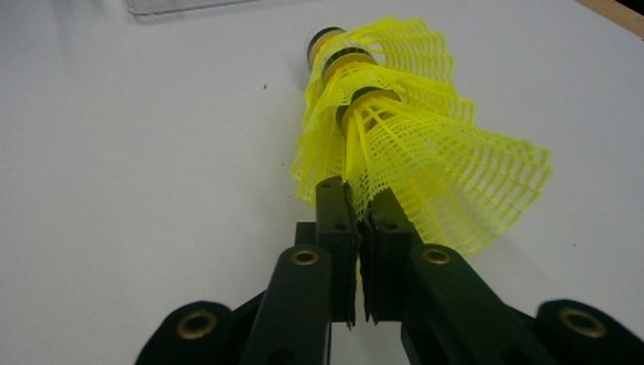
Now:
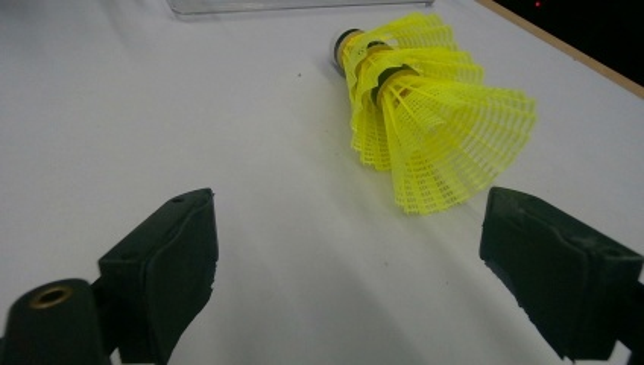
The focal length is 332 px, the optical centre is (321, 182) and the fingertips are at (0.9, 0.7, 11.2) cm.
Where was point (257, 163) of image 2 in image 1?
[188, 211]
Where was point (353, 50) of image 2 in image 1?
[322, 58]
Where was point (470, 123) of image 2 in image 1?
[462, 165]
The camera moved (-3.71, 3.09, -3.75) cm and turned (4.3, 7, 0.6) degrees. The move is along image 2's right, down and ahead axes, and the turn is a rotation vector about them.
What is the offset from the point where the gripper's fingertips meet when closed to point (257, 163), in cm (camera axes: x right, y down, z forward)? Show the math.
Same point in image 1: (188, 211)
Lens distortion: small
Corrected for the turn = (188, 211) rotated by (-4.3, -7, -0.6) degrees = (137, 241)
Disparity in x = 137 − 257 = -120 px
Pixels from centre = 137 − 321 = -184 px
Depth = (focal length × move right − pixels from centre × move ahead) / disparity = (332 × (-3.71) − (-184) × (-3.75)) / (-120) = (-1231.72 − 690) / (-120) = -1921.72 / (-120) = 16.0 cm
Right of the camera = (x − centre x) × depth / focal length = (257 − 321) × 16.0 / 332 = -3.1 cm
Down from the camera = (y − centre y) × depth / focal length = (163 − 182) × 16.0 / 332 = -0.9 cm
Offset = (right, down, depth) − fingertips = (-3.1, -0.9, 16.0) − (0.9, 0.7, 11.2) = (-4.0, -1.6, 4.8) cm
Between the fingers? no
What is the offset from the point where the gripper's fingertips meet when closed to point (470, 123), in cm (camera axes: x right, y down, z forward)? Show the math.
Same point in image 1: (462, 165)
Lens distortion: small
Corrected for the turn = (462, 165) rotated by (-4.3, -7, -0.6) degrees = (416, 189)
Disparity in y = 189 − 123 = 66 px
Pixels from centre = 189 − 182 = 7 px
Depth = (focal length × move down − pixels from centre × move ahead) / disparity = (332 × 3.09 − 7 × (-3.75)) / 66 = (1025.88 − (-26.25)) / 66 = 1052.13 / 66 = 15.9 cm
Right of the camera = (x − centre x) × depth / focal length = (470 − 321) × 15.9 / 332 = 7.1 cm
Down from the camera = (y − centre y) × depth / focal length = (123 − 182) × 15.9 / 332 = -2.8 cm
Offset = (right, down, depth) − fingertips = (7.1, -2.8, 15.9) − (0.9, 0.7, 11.2) = (6.2, -3.5, 4.7) cm
Between the fingers? no
